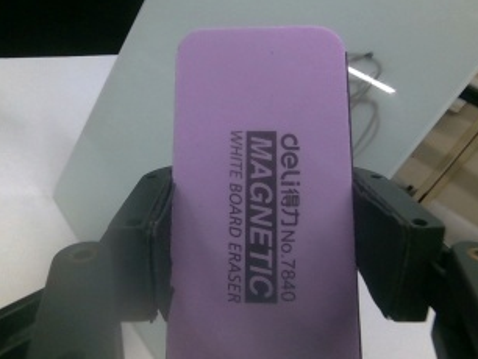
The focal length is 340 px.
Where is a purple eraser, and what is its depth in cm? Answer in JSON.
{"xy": [264, 303], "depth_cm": 8.5}
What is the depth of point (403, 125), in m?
0.151
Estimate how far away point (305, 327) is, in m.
0.084
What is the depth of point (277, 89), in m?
0.090
